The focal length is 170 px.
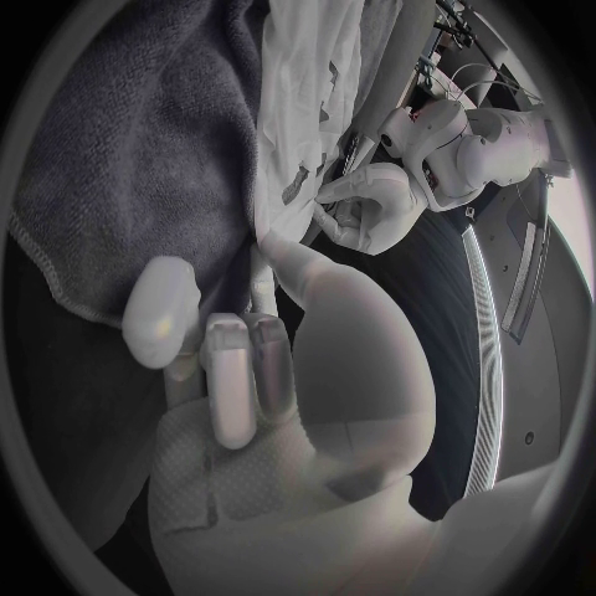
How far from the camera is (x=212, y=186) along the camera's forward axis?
0.08 metres

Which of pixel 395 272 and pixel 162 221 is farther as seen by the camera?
pixel 395 272

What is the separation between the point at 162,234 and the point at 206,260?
43 mm

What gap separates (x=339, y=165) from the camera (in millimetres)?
254

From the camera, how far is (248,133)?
0.07 m

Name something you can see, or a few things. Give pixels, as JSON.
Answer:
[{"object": "mask", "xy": [304, 75]}, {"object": "mat", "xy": [129, 138]}]

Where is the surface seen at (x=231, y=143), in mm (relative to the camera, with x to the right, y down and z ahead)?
(-33, -66, 72)

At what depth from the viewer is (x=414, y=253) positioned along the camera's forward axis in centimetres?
107.0

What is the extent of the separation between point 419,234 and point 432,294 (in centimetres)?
43.2

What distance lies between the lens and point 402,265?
1016mm

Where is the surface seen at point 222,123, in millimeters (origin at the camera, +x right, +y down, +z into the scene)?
(-34, -68, 60)

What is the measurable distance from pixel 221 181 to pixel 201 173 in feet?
0.05

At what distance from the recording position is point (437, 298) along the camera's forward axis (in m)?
1.02

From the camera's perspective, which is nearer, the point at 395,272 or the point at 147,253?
the point at 147,253

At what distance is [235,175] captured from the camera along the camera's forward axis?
89mm

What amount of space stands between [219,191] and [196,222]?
0.78 inches

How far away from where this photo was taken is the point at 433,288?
3.411ft

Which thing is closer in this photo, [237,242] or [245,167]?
[245,167]
